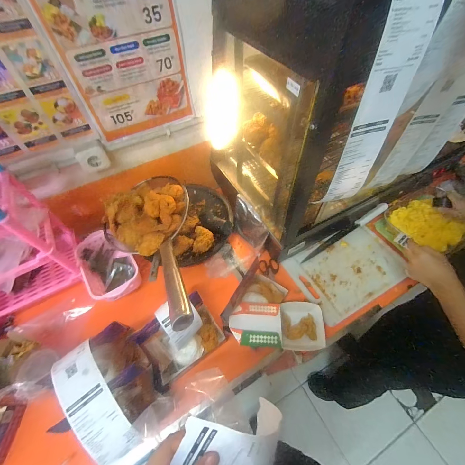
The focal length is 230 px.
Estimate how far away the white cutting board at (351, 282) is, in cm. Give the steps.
Endpoints: (306, 298), (388, 245)
Physical size: about 30.8 cm
Apparent size = sqrt((388 - 306)^2 + (298 - 245)^2) = 98 px
Distance from the camera = focal length * physical size / apparent size = 230 * 30.8 / 98 = 72.3 cm
